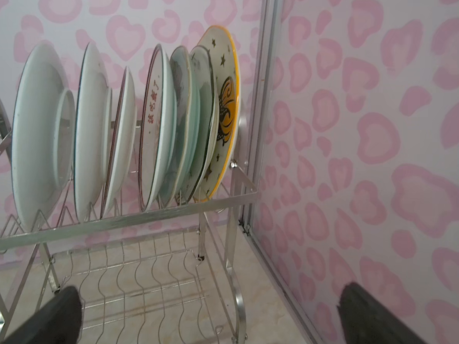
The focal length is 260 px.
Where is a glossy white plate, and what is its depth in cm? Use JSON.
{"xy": [124, 133], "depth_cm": 25.7}
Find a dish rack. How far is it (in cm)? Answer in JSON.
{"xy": [160, 323], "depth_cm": 48.6}
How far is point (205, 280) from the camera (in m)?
0.570
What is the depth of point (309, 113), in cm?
50.2
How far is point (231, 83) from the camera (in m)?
0.270
